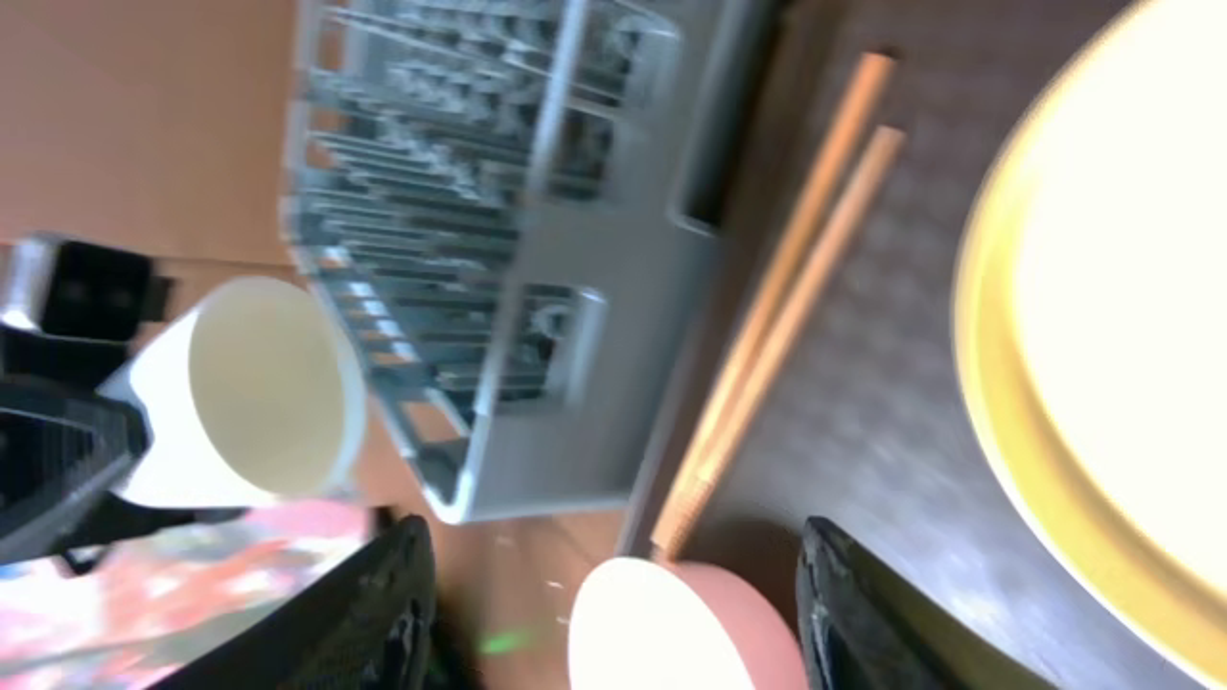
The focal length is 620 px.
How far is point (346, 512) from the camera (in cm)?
80.2
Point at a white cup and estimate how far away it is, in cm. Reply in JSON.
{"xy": [244, 386], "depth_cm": 20.1}
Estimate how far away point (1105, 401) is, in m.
0.171
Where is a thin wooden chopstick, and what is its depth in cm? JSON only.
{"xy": [871, 75], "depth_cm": 22.9}
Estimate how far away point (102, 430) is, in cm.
20.5
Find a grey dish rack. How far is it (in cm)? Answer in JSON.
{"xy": [509, 137], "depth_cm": 42.5}
